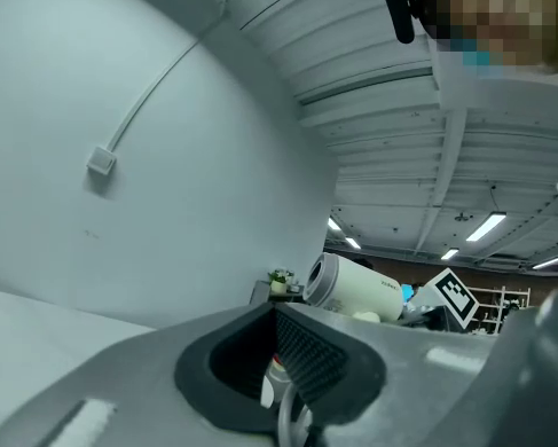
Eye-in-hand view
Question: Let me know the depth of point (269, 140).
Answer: 1.029 metres

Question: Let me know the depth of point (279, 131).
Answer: 1.088 metres

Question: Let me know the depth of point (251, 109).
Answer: 0.893 metres

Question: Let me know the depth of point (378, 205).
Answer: 2.379 metres

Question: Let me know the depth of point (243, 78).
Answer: 0.816 metres

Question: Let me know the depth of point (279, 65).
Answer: 0.964 metres

